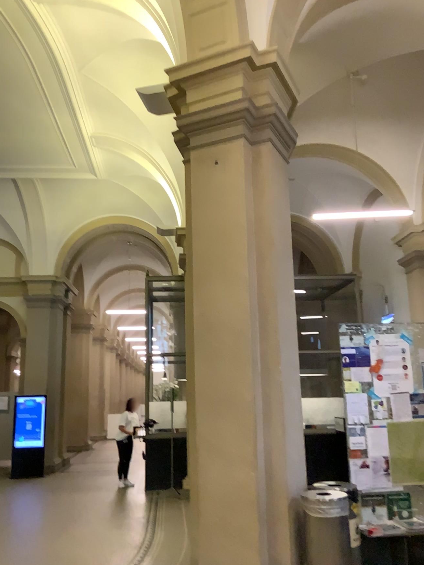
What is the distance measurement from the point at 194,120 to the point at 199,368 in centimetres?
228

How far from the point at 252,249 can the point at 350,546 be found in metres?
2.49

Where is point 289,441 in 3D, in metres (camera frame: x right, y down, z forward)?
(0.67, 1.37, 4.45)

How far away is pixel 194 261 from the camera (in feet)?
15.5

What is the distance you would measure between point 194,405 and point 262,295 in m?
1.13

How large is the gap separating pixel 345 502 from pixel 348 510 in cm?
5

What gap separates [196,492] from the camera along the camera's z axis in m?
4.31

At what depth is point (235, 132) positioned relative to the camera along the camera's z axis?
4.78m

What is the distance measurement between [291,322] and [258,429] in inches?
42.2

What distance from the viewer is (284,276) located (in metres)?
4.81

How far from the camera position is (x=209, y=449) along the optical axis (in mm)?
4286

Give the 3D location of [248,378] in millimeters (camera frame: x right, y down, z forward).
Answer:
(296, 786, 4248)

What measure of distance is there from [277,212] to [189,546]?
121 inches

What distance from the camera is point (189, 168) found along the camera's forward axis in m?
4.88

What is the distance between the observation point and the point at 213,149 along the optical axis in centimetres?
477

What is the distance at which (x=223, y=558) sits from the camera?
13.3ft

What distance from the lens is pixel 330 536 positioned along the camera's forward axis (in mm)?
3888

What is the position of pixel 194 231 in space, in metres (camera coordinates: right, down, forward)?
(-0.16, -0.46, 4.76)
